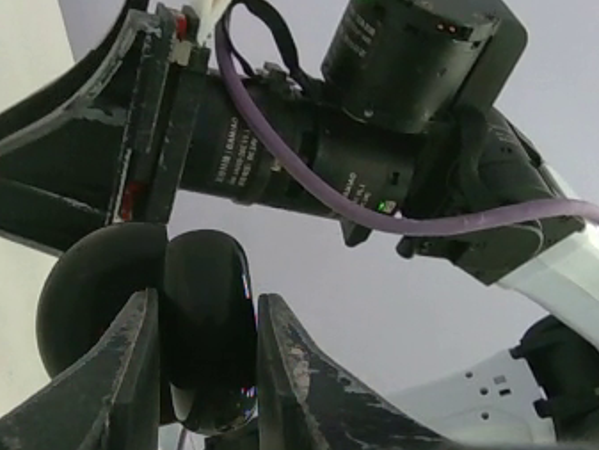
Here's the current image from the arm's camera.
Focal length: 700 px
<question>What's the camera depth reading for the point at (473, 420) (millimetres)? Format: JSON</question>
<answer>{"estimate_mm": 521}</answer>
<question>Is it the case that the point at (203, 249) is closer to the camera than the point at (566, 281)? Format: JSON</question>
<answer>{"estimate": true}</answer>
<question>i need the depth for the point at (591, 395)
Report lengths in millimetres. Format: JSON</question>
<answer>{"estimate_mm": 492}</answer>
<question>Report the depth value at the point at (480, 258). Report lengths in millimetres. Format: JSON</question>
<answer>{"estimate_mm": 335}</answer>
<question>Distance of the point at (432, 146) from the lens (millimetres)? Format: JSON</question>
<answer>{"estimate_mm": 320}</answer>
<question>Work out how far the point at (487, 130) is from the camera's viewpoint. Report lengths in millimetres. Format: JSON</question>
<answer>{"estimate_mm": 322}</answer>
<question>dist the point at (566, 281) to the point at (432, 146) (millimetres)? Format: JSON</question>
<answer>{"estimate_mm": 137}</answer>
